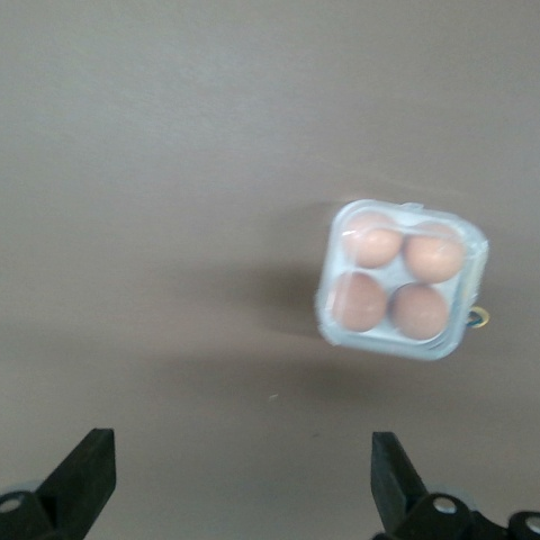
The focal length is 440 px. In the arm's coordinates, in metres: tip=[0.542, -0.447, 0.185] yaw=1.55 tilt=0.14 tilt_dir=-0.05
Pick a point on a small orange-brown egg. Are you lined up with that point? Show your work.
Small orange-brown egg: at (421, 312)
Going straight down, the gripper lands at: (260, 298)
Error right in the picture ≈ 0.114 m
Error up in the picture ≈ 0.001 m
Picture right, in the arm's axes = (cos(yaw), sin(yaw)) = (cos(1.55), sin(1.55)) = (0.021, 1.000)
Picture up, in the arm's axes = (-sin(yaw), cos(yaw)) = (-1.000, 0.021)
Move = error right × picture right + error up × picture up = 0.114 × (0.021, 1.000) + 0.001 × (-1.000, 0.021) = (0.001, 0.114) m
Goal = tip + move = (0.542, -0.447) + (0.001, 0.114) = (0.543, -0.333) m
Distance to move = √(0.001² + 0.114²) = 0.114 m
Lined up (within 0.02 m)? 0.114 ≥ 0.02, so no
